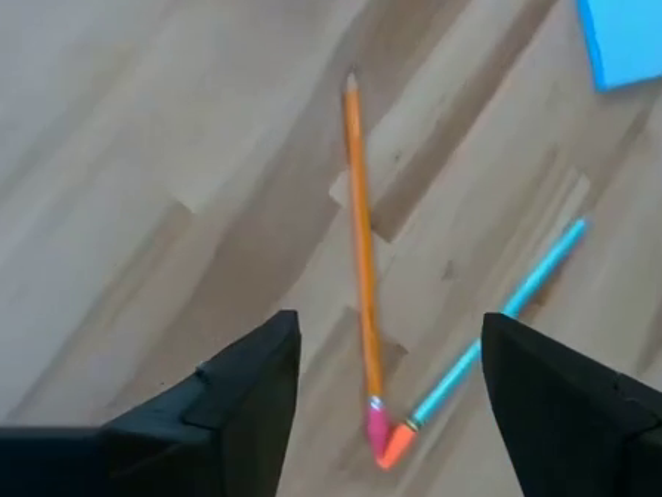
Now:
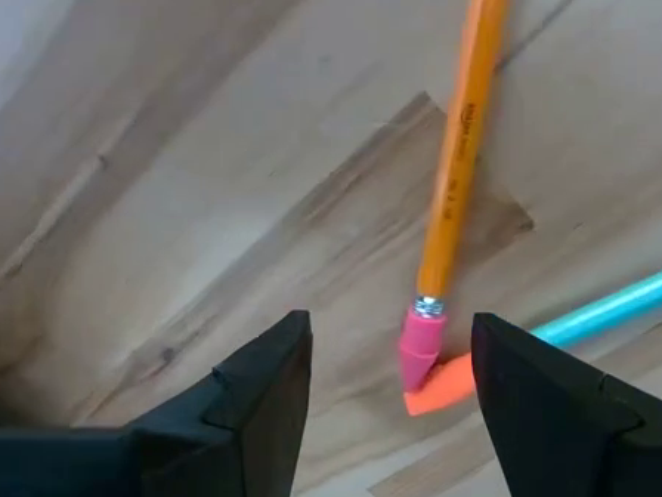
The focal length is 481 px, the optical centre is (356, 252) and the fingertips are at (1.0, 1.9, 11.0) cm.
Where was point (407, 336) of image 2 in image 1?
[370, 423]
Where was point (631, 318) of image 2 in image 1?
[455, 387]
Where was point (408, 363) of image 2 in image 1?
[374, 439]
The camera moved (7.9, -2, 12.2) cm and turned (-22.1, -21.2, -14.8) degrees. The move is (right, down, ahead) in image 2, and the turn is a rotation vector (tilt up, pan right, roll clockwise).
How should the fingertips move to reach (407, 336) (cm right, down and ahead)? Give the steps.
In image 1: (370, 423)
Lens distortion: small
Without the rotation = (370, 423) rotated by (22.1, 21.2, 14.8) degrees = (530, 257)
Disparity in x = 530 - 407 = 123 px
Pixels from centre = 530 - 356 = 174 px
Depth = (focal length * move right - pixels from centre * move ahead) / disparity = (481 * 7.9 - 174 * 12.2) / 123 = (3799.9 - 2122.8) / 123 = 1677.1 / 123 = 13.6 cm
Right of the camera = (x - centre x) * depth / focal length = (407 - 356) * 13.6 / 481 = 1.4 cm
Down from the camera = (y - centre y) * depth / focal length = (336 - 252) * 13.6 / 481 = 2.4 cm
From the fingertips = (right, down, depth) - fingertips = (1.4, 2.4, 13.6) - (1.0, 1.9, 11.0) = (0.4, 0.5, 2.6) cm
Between the fingers? no
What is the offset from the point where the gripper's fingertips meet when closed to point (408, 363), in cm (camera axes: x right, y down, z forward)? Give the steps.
In image 1: (374, 439)
Lens distortion: small
Without the rotation = (374, 439) rotated by (22.1, 21.2, 14.8) degrees = (529, 272)
Disparity in x = 529 - 408 = 121 px
Pixels from centre = 529 - 356 = 173 px
Depth = (focal length * move right - pixels from centre * move ahead) / disparity = (481 * 7.9 - 173 * 12.2) / 121 = (3799.9 - 2110.6) / 121 = 1689.3 / 121 = 14.0 cm
Right of the camera = (x - centre x) * depth / focal length = (408 - 356) * 14.0 / 481 = 1.5 cm
Down from the camera = (y - centre y) * depth / focal length = (363 - 252) * 14.0 / 481 = 3.2 cm
From the fingertips = (right, down, depth) - fingertips = (1.5, 3.2, 14.0) - (1.0, 1.9, 11.0) = (0.5, 1.3, 3.0) cm
Between the fingers? no
